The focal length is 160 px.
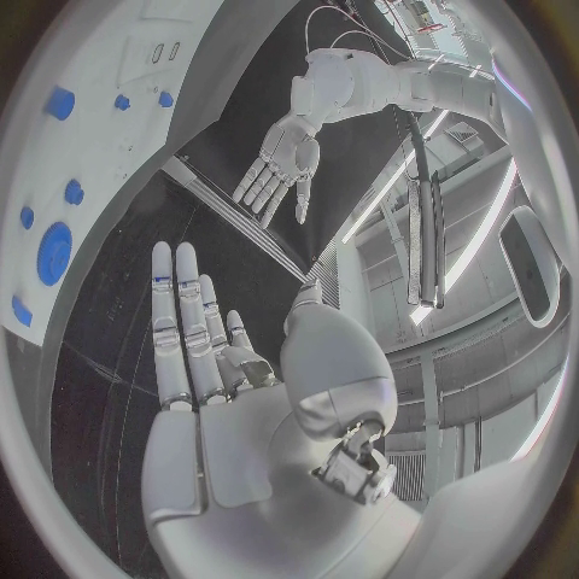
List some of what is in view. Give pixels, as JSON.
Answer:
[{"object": "board", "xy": [91, 134]}]

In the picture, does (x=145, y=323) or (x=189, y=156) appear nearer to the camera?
(x=145, y=323)

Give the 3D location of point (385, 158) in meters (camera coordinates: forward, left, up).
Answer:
(0.950, -0.776, 0.815)

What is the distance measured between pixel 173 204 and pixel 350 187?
117.0 centimetres

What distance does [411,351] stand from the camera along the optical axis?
5.251 feet

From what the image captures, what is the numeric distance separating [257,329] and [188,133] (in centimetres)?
77.6

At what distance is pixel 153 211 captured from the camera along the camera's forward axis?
24.19 inches

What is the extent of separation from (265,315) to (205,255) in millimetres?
437

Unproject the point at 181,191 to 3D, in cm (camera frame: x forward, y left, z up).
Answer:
(74.6, 58.3, 45.2)

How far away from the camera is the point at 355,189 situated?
107.7 centimetres

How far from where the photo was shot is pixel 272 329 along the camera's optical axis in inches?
37.56

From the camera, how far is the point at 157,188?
2.076 ft

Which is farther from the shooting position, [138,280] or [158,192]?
[158,192]

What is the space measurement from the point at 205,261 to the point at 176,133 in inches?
22.08

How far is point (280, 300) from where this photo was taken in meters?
1.076

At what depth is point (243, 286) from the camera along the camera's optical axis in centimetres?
89.3

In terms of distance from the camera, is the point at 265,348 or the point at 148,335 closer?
the point at 148,335

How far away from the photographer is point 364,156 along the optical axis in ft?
3.057
